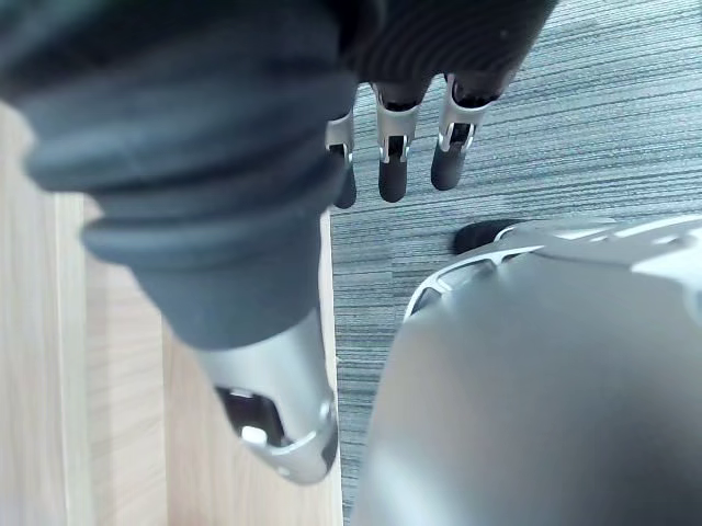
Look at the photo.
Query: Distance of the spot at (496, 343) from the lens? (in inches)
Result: Approx. 5.0 inches.
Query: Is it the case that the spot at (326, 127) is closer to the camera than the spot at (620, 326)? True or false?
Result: True.
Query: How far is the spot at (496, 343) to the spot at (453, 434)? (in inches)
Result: Approx. 1.7 inches.
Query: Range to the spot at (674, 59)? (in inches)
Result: Approx. 18.3 inches.
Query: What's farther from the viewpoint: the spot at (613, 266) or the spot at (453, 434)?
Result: The spot at (613, 266).
